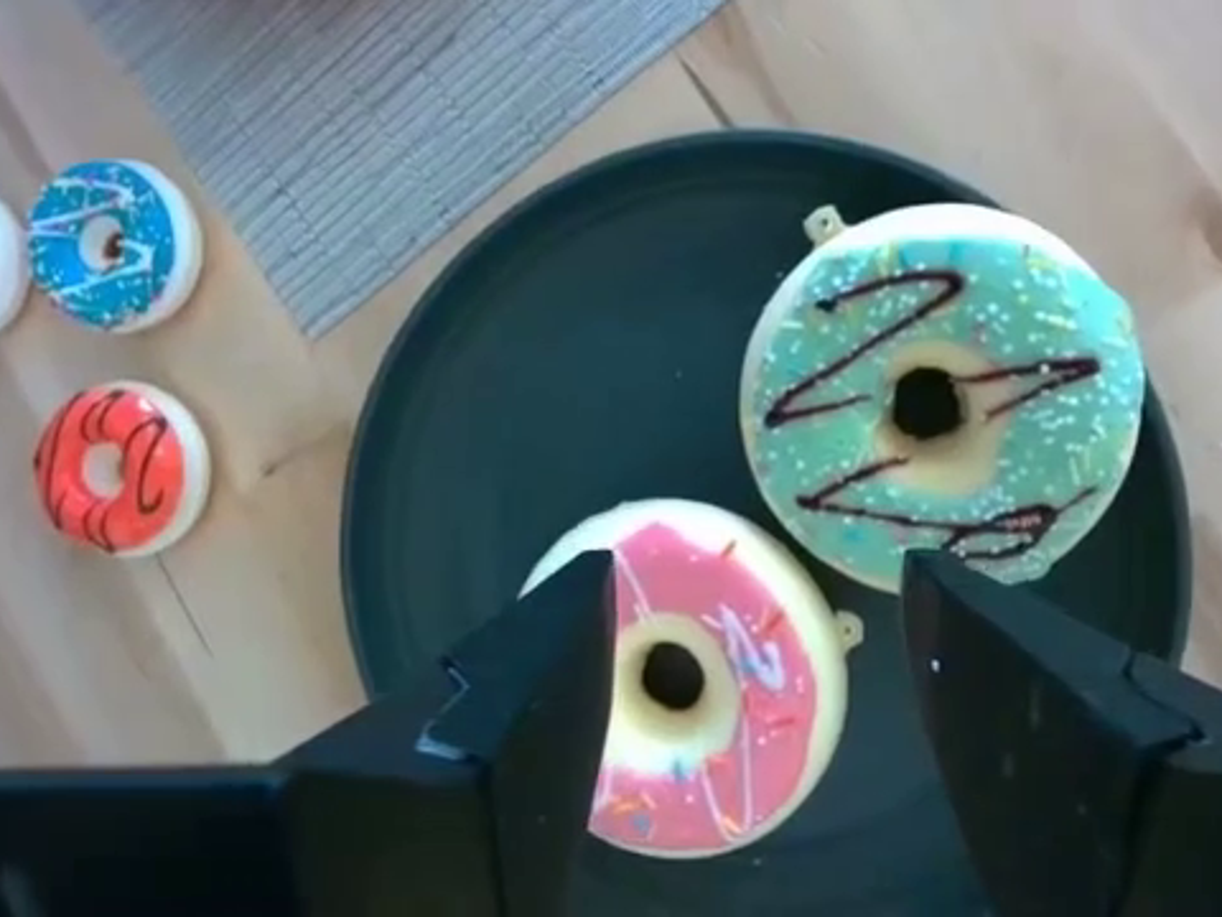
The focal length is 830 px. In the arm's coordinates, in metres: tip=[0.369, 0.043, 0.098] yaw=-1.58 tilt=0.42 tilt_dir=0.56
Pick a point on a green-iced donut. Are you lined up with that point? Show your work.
Green-iced donut: at (943, 393)
Where the gripper would land: (826, 544)
Offset right in the image: about 0.025 m
Offset up in the image: about 0.032 m
Image right, in the arm's axes = (cos(yaw), sin(yaw)) = (cos(-1.58), sin(-1.58)) = (-0.009, -1.000)
Image up, in the arm's axes = (-sin(yaw), cos(yaw)) = (1.000, -0.009)
Move = offset right * image right + offset up * image up = 0.025 * (-0.009, -1.000) + 0.032 * (1.000, -0.009) = (0.032, -0.025) m
Target = tip + move = (0.369, 0.043) + (0.032, -0.025) = (0.401, 0.018) m
Length of the move = sqrt(0.032^2 + (-0.025)^2) = 0.041 m
Lined up (within 0.02 m)? 0.041 >= 0.02, so no
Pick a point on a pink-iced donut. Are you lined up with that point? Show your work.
Pink-iced donut: at (688, 673)
Where the gripper would land: (826, 544)
Offset right in the image: about -0.032 m
Offset up in the image: about -0.031 m
Image right, in the arm's axes = (cos(yaw), sin(yaw)) = (cos(-1.58), sin(-1.58)) = (-0.009, -1.000)
Image up, in the arm's axes = (-sin(yaw), cos(yaw)) = (1.000, -0.009)
Move = offset right * image right + offset up * image up = -0.032 * (-0.009, -1.000) + (-0.031) * (1.000, -0.009) = (-0.031, 0.032) m
Target = tip + move = (0.369, 0.043) + (-0.031, 0.032) = (0.338, 0.075) m
Length of the move = sqrt((-0.031)^2 + 0.032^2) = 0.045 m
Lined up (within 0.02 m)? 0.045 >= 0.02, so no
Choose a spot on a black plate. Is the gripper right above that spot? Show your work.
Black plate: at (474, 383)
Where the gripper would land: (826, 544)
Offset right in the image: about -0.097 m
Offset up in the image: about 0.037 m
Image right, in the arm's axes = (cos(yaw), sin(yaw)) = (cos(-1.58), sin(-1.58)) = (-0.009, -1.000)
Image up, in the arm's axes = (-sin(yaw), cos(yaw)) = (1.000, -0.009)
Move = offset right * image right + offset up * image up = -0.097 * (-0.009, -1.000) + 0.037 * (1.000, -0.009) = (0.038, 0.097) m
Target = tip + move = (0.369, 0.043) + (0.038, 0.097) = (0.407, 0.140) m
Length of the move = sqrt(0.038^2 + 0.097^2) = 0.104 m
Lined up (within 0.02 m)? 0.104 >= 0.02, so no
